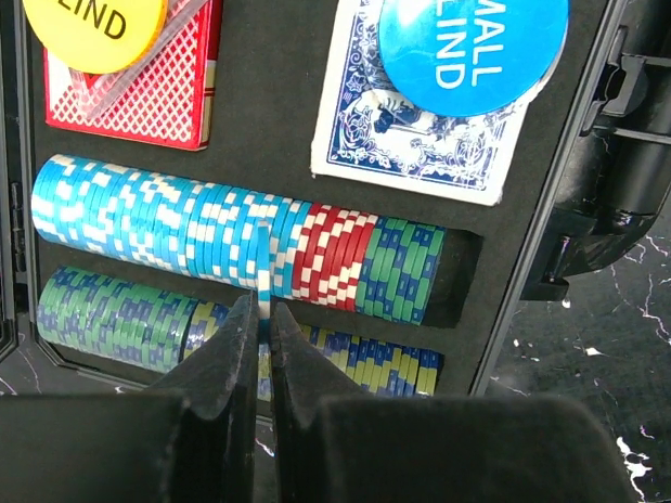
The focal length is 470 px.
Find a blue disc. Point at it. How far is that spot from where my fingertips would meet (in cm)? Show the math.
Where the fingertips would meet: at (263, 303), depth ≈ 14.9 cm
Blue disc: at (469, 34), depth ≈ 12.9 cm
Ahead = object depth - fingertip depth = 12.9 - 14.9 = -2.0 cm
Right of the fingertips ≈ 5.7 cm
Down from the fingertips ≈ -7.7 cm
Straight-line distance = √(ahead² + right² + down²) = √((-2.0)² + 5.7² + (-7.7)²) = 9.8 cm
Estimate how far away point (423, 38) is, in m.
0.131
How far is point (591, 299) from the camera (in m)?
0.217
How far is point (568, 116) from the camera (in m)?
0.150
